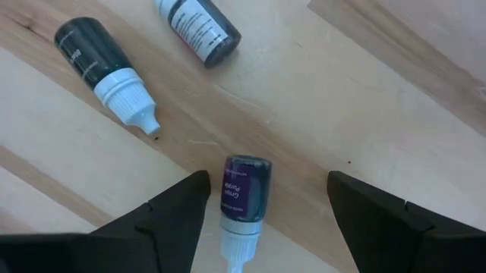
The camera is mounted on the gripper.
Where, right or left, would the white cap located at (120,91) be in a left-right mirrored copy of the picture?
right
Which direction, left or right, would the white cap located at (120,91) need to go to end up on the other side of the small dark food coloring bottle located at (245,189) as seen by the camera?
right
